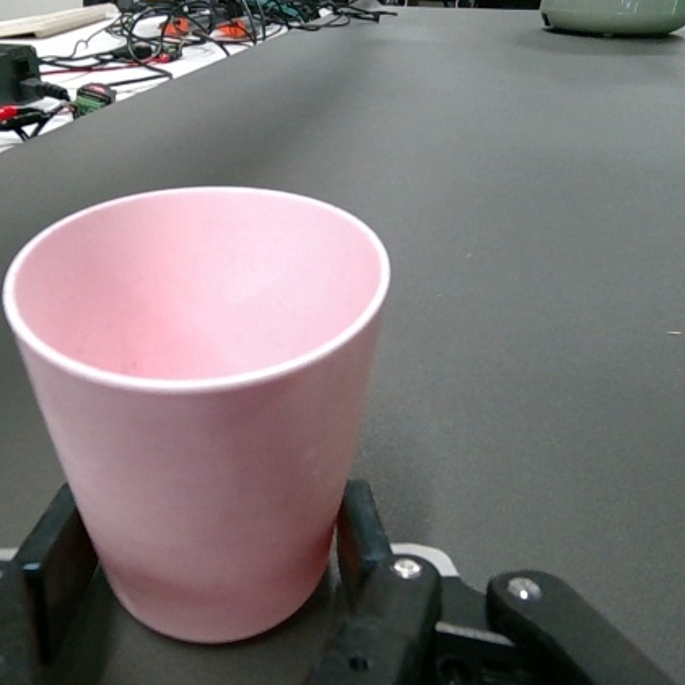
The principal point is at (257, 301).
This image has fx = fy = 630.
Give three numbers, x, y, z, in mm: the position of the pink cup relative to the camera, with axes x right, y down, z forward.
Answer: [-15, 6, 157]
